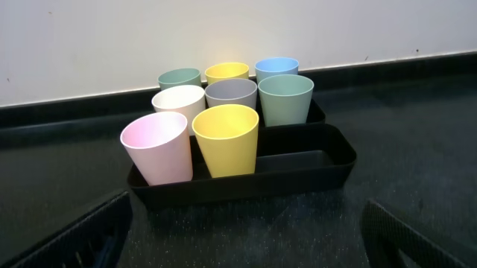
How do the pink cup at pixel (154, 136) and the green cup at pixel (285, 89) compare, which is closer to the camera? The pink cup
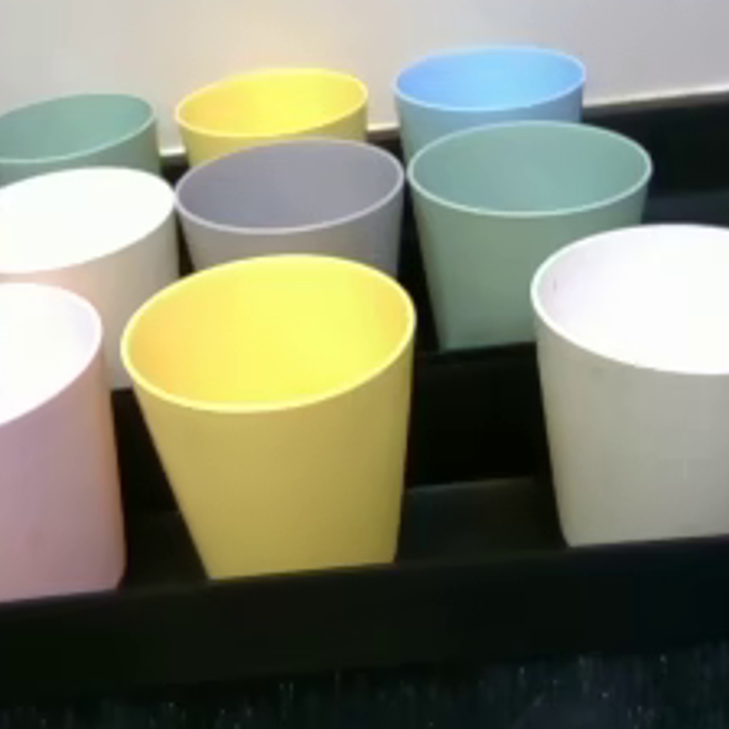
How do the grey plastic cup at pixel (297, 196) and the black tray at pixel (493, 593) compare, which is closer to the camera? The black tray
